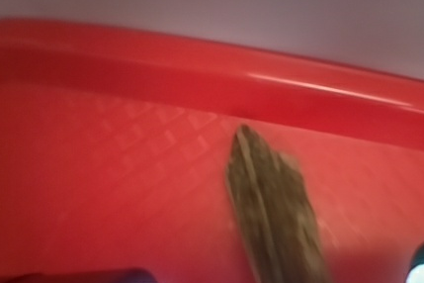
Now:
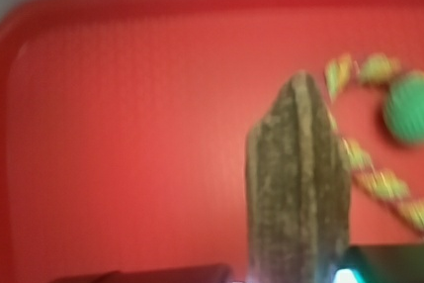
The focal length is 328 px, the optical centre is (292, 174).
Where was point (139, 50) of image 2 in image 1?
[151, 170]
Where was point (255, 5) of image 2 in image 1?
[385, 136]
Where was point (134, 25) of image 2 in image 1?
[157, 118]
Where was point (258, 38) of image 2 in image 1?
[375, 198]
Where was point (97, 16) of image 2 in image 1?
[96, 85]
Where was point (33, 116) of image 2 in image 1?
out of view
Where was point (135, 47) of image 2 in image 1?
[146, 160]
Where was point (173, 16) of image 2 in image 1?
[230, 119]
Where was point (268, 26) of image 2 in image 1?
[398, 179]
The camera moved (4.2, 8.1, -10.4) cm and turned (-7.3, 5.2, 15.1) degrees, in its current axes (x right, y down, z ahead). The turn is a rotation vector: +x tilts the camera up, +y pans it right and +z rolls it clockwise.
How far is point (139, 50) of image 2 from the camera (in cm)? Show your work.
Match in image 1: (151, 170)
Lens distortion: small
Corrected for the turn = (151, 170) rotated by (7.3, -5.2, -15.1) degrees = (113, 170)
Shift in y = 170 − 50 = 120 px
Pixels from centre = 170 − 174 = -4 px
Depth = (focal length × move down − pixels from centre × move ahead) / shift = (328 × 8.1 − (-4) × (-10.4)) / 120 = (2656.8 − 41.6) / 120 = 2615.2 / 120 = 21.8 cm
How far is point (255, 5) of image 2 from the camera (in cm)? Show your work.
Match in image 1: (385, 136)
Lens distortion: small
Corrected for the turn = (385, 136) rotated by (7.3, -5.2, -15.1) degrees = (337, 75)
Shift in x = 337 − 255 = 82 px
Pixels from centre = 337 − 292 = 45 px
Depth = (focal length × move right − pixels from centre × move ahead) / shift = (328 × 4.2 − 45 × (-10.4)) / 82 = (1377.6 − (-468)) / 82 = 1845.6 / 82 = 22.5 cm
